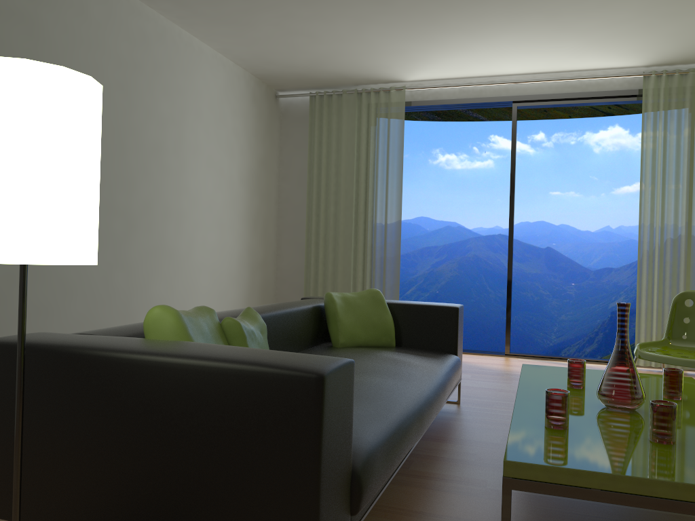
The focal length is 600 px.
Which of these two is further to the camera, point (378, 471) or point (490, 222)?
point (490, 222)

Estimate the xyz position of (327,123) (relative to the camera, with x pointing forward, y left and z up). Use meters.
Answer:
(6.17, 0.21, 1.40)

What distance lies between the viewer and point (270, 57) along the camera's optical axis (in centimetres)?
529

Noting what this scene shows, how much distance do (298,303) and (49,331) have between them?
4.86ft

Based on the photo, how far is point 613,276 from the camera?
11061 mm

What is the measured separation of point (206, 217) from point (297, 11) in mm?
1827

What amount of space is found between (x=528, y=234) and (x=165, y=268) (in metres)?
8.58

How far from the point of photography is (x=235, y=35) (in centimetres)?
479

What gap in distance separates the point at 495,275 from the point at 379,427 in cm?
1024

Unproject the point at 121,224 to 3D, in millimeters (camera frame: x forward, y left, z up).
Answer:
(4067, 1529, 245)

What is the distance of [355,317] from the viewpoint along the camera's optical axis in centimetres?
348

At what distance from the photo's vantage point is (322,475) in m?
1.36

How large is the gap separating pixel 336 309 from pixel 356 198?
9.22 feet

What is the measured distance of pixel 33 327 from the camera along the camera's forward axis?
3392 mm

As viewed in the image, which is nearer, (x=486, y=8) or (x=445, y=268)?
(x=486, y=8)

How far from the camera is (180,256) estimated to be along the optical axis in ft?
15.6

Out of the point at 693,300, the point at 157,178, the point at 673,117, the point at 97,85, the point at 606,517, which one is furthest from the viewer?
the point at 673,117

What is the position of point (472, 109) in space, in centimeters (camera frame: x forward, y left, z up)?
(1186, -247, 297)

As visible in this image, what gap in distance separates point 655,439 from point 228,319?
57.3 inches

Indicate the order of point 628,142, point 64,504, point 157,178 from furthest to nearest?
point 628,142 → point 157,178 → point 64,504

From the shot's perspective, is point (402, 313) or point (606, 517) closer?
point (606, 517)

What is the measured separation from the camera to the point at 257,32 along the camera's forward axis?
15.5ft

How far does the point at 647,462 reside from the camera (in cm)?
165
